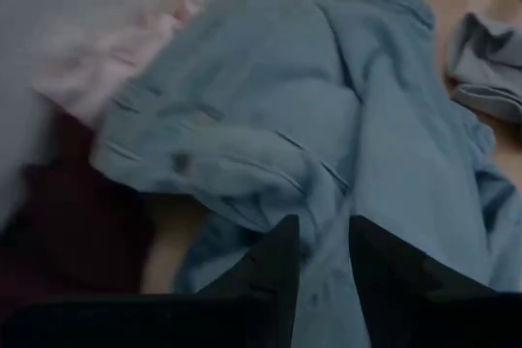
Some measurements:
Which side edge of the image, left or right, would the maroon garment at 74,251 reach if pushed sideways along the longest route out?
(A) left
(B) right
B
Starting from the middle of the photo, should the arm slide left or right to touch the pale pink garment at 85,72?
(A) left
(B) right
A
